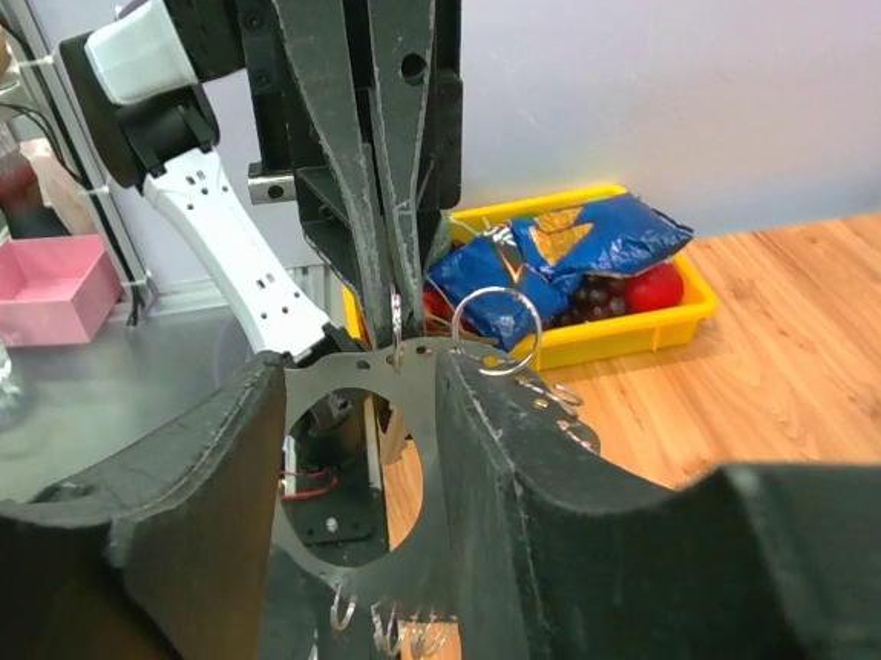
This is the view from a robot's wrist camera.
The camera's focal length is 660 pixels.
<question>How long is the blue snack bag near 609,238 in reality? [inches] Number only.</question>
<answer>5.9</answer>
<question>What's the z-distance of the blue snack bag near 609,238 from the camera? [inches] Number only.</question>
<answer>25.9</answer>
